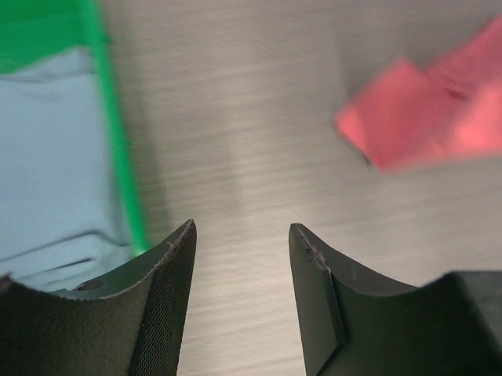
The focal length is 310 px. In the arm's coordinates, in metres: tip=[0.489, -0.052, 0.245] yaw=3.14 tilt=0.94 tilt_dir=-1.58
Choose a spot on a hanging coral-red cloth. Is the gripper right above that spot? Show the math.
Hanging coral-red cloth: pixel (423, 117)
Spot straight below the gripper: (243, 217)
Offset right in the picture ≈ 0.214 m
Offset up in the picture ≈ 0.117 m
Picture right, in the arm's axes = (cos(yaw), sin(yaw)) = (cos(3.14), sin(3.14)) = (-1.000, 0.002)
Picture up, in the arm's axes = (-sin(yaw), cos(yaw)) = (-0.002, -1.000)
Move = offset right × picture right + offset up × picture up = 0.214 × (-1.000, 0.002) + 0.117 × (-0.002, -1.000) = (-0.214, -0.117) m
Target = tip + move = (0.489, -0.052) + (-0.214, -0.117) = (0.275, -0.169) m
Length of the move = √((-0.214)² + (-0.117)²) = 0.244 m
Lined up (within 0.02 m)? 0.244 ≥ 0.02, so no
